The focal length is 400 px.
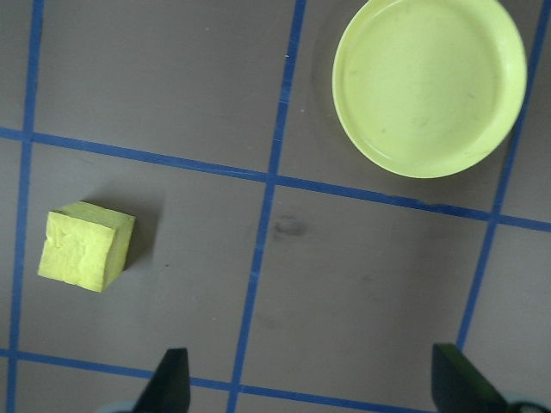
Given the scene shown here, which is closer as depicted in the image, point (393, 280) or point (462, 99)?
point (462, 99)

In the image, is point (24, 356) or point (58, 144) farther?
point (24, 356)

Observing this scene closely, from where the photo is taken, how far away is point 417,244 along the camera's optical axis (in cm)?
42.1

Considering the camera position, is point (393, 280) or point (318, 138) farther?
point (393, 280)

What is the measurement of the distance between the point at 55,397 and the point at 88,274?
0.19 meters

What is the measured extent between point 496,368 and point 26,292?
523 mm

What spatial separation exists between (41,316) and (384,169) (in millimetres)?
394

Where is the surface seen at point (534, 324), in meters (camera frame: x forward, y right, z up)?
(0.440, 0.283, -0.132)

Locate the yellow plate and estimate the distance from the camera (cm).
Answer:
[430,82], 38.8 cm

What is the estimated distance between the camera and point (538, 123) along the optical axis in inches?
15.80

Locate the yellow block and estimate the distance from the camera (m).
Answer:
[85, 246], 0.354 m

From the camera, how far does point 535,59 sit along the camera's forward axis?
390mm

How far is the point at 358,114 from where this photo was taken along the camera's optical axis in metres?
0.39

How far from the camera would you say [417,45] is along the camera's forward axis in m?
0.38

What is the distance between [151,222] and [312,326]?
204 millimetres

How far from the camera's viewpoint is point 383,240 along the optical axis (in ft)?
1.37

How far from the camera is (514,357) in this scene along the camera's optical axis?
447mm

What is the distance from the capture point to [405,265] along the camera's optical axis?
42.4cm

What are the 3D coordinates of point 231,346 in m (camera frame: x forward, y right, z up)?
(0.437, -0.052, -0.154)
